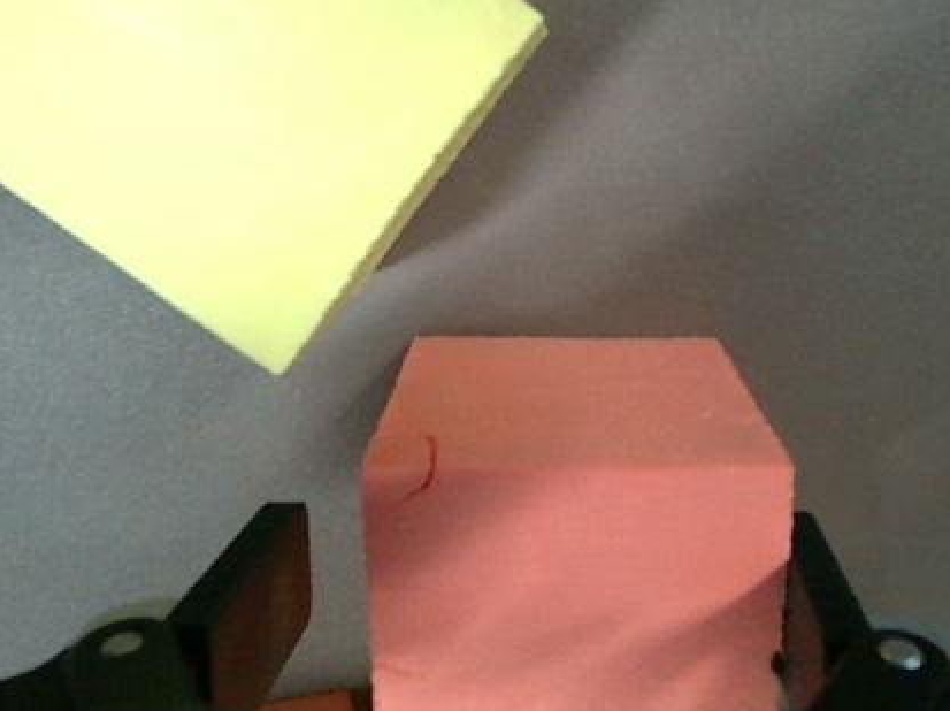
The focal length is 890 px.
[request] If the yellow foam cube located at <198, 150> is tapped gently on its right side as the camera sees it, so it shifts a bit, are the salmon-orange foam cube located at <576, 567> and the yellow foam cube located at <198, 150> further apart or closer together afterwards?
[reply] Further apart
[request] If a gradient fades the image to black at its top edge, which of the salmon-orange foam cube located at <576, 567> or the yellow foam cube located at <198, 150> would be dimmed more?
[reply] The yellow foam cube
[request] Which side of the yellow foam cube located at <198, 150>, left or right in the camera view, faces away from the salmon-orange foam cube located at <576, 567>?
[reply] Left
